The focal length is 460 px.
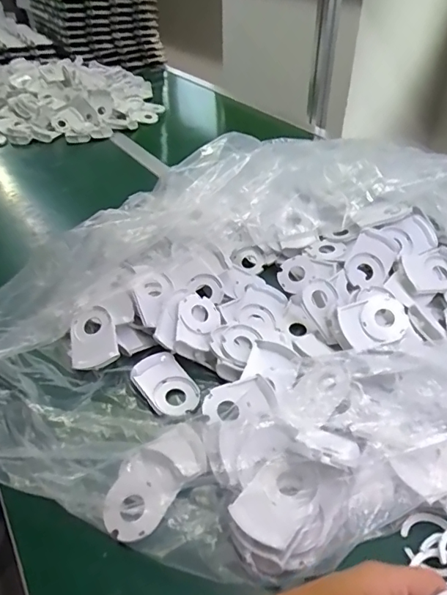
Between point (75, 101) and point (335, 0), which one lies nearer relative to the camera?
point (335, 0)

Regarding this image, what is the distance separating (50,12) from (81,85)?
589mm

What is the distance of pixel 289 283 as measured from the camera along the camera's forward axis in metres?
0.648

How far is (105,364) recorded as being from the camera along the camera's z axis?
55.4 centimetres

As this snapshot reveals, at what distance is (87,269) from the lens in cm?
63.5

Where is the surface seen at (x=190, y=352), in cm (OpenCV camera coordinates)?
(-4.0, 6.6, 55.7)

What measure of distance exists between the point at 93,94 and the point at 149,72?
60.0 cm

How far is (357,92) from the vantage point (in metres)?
1.504

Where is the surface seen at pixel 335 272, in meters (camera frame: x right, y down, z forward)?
(0.152, -0.034, 0.622)

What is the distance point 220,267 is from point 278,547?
368 millimetres

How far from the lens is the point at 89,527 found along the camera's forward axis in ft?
1.349

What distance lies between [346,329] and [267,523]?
24.2 cm

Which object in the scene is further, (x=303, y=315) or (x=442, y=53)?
(x=442, y=53)

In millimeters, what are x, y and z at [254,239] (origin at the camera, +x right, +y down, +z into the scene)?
(43, -79, 629)

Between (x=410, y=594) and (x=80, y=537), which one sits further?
(x=80, y=537)

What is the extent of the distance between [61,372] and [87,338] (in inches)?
2.14

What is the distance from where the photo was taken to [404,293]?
1.964 feet

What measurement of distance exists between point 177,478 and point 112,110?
1102mm

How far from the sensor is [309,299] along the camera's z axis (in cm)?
58.5

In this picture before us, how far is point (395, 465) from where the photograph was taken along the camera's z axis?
0.402 meters

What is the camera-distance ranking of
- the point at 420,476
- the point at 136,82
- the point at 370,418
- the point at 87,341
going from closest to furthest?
the point at 420,476 → the point at 370,418 → the point at 87,341 → the point at 136,82

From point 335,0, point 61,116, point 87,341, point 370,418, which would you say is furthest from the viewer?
point 61,116

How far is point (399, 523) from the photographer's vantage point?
413 mm
